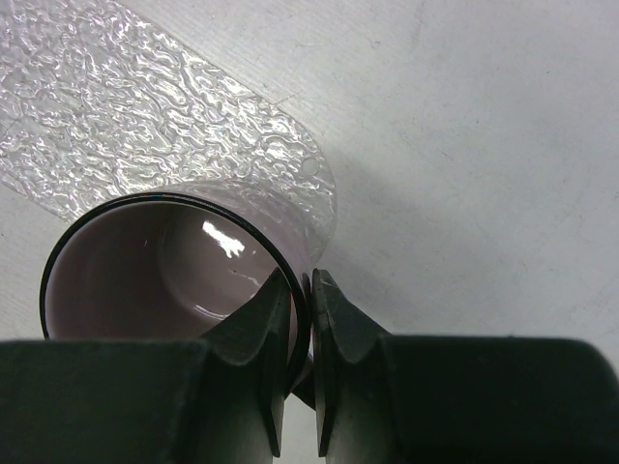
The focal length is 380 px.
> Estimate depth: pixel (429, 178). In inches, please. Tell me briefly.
Roughly 8.2 inches.
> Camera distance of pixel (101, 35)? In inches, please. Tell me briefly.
About 7.8 inches from the camera.
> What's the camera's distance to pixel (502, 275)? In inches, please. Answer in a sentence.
That's 8.5 inches.
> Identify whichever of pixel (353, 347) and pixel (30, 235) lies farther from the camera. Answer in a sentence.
Pixel (30, 235), it's more distant.
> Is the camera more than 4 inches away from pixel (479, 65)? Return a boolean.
True
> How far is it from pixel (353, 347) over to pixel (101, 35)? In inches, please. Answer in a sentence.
The distance is about 8.3 inches.
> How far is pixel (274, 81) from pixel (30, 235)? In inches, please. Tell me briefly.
6.5 inches or so.
